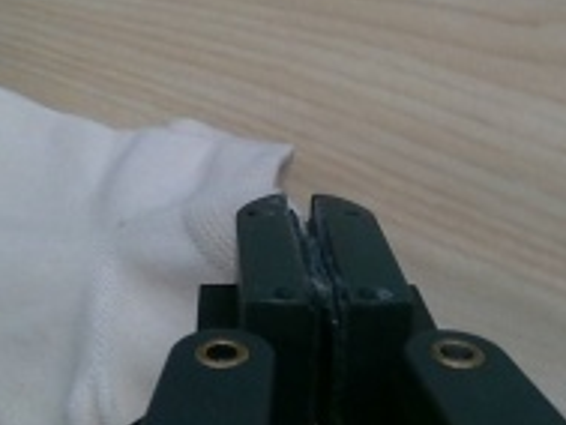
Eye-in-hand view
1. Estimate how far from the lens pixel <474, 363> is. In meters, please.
0.072
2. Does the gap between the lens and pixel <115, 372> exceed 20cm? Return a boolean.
false
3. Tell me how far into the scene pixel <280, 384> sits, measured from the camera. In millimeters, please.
81
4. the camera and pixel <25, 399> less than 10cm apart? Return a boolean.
false
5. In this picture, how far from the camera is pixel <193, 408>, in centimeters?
6.2
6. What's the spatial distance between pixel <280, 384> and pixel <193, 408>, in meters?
0.021
